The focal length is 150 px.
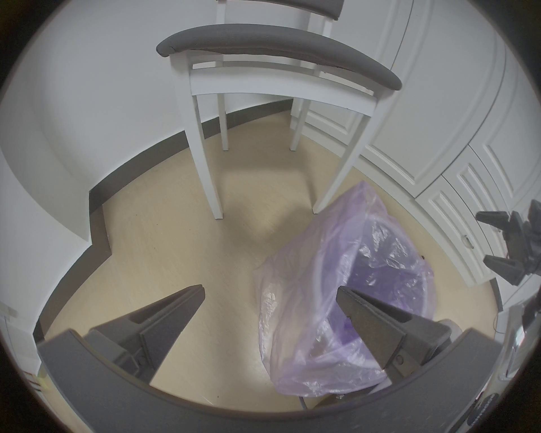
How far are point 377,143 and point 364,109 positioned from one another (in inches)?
18.03

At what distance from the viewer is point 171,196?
0.472 m

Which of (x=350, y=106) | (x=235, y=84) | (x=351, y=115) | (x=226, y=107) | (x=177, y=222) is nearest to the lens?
(x=235, y=84)

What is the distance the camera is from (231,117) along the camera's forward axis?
692mm

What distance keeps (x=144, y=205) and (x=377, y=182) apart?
1.049 meters

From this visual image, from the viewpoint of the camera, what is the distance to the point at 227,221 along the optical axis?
1.471 ft

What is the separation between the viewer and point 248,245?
418 millimetres

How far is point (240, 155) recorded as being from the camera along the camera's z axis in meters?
0.601

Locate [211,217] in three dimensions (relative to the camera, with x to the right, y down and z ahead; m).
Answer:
(-0.190, 0.002, 0.451)

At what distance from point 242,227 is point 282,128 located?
663mm

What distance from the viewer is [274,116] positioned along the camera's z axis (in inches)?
34.26

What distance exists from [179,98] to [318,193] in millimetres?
511

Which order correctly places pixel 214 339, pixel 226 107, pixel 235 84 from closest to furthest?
1. pixel 235 84
2. pixel 214 339
3. pixel 226 107

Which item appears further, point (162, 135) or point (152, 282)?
point (162, 135)

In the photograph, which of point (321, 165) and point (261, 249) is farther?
point (321, 165)

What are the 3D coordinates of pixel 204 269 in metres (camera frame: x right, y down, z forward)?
(-0.183, 0.146, 0.368)

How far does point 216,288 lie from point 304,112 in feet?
2.289

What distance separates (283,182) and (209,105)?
532 mm

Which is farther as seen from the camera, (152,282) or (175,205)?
(175,205)

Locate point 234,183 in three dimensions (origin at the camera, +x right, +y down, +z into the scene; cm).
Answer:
(-13.2, -12.0, 51.5)

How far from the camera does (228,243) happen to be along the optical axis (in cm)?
41.4

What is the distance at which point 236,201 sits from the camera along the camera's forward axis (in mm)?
482

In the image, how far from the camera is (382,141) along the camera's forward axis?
499 mm
